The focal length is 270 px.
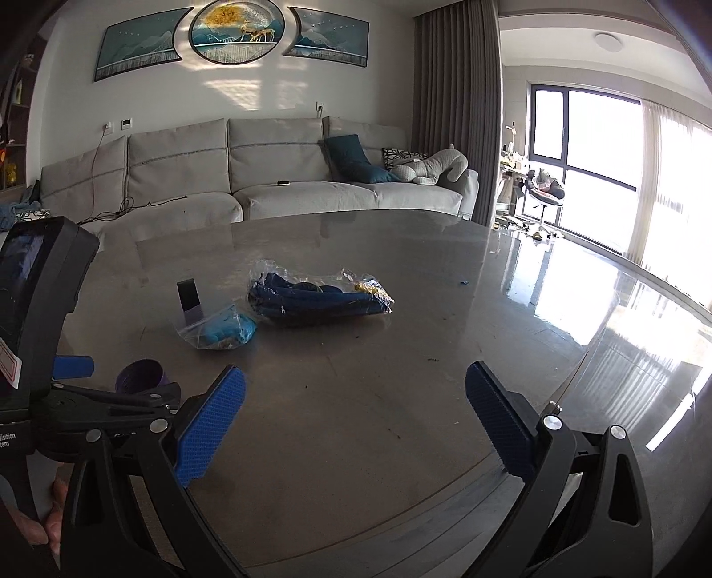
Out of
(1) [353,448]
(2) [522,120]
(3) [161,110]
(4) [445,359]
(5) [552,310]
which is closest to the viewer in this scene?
(1) [353,448]

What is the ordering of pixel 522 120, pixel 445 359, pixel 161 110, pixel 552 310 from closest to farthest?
pixel 445 359 → pixel 552 310 → pixel 161 110 → pixel 522 120

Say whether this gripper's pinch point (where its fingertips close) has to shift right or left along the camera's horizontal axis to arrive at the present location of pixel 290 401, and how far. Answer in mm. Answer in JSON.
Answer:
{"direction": "left", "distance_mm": 47}

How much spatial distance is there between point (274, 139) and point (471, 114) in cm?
162.8

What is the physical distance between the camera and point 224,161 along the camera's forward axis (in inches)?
59.52

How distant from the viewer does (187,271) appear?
14.29 inches

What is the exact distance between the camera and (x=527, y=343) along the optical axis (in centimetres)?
24.2

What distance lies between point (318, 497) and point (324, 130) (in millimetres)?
2209

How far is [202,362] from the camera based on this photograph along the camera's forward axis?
202mm

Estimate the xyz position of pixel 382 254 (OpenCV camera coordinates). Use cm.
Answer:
(4.4, -6.5, 45.5)

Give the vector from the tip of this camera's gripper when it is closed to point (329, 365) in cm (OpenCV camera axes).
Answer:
(-2.2, 2.2, 8.4)

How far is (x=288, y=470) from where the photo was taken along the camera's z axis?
12.9 cm

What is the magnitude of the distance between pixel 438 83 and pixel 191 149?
7.244ft

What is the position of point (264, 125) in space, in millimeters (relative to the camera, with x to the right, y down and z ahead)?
(-651, -1201, 1616)

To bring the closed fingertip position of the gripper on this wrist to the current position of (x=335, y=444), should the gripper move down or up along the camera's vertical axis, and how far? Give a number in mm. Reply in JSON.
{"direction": "down", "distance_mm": 56}

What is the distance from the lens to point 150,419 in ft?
0.208

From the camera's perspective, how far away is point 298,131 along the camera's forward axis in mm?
1734

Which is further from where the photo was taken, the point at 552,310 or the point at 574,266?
the point at 574,266

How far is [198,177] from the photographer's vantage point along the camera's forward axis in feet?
4.693

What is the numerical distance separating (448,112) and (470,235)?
2.116m

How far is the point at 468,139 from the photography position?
193.6 centimetres

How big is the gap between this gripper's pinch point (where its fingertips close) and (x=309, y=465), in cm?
6.9

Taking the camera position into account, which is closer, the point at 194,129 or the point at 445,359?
the point at 445,359

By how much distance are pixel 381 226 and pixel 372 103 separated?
2186mm

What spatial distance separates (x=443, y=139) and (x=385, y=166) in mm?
694

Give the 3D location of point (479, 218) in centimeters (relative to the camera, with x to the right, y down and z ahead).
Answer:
(103.8, -61.8, 206.9)

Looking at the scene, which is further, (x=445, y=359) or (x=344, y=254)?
(x=344, y=254)
